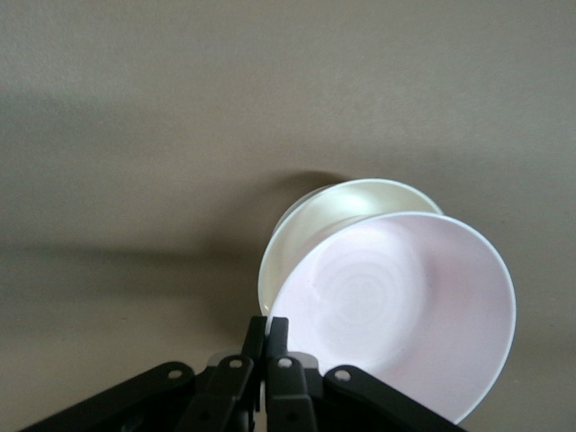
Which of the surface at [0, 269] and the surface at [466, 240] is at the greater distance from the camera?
surface at [0, 269]
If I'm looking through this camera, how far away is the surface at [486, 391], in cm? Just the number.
15.9
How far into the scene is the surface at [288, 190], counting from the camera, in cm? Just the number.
21.8
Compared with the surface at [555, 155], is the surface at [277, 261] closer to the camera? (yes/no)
yes
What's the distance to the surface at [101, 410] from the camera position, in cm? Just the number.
9.5
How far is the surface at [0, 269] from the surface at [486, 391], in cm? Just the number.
26.5
